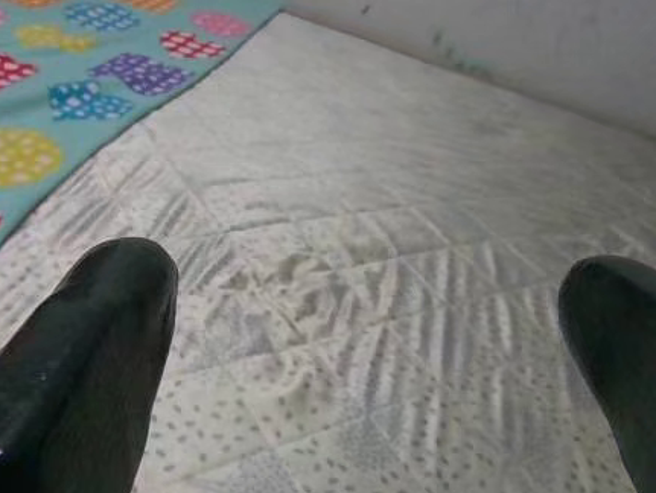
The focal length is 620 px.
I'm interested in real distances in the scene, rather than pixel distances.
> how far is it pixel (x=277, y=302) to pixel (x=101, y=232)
roughly 21.2 cm
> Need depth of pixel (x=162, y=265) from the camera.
roughly 9.6 cm
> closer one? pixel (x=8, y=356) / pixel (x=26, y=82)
pixel (x=8, y=356)
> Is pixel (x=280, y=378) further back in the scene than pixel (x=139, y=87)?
no
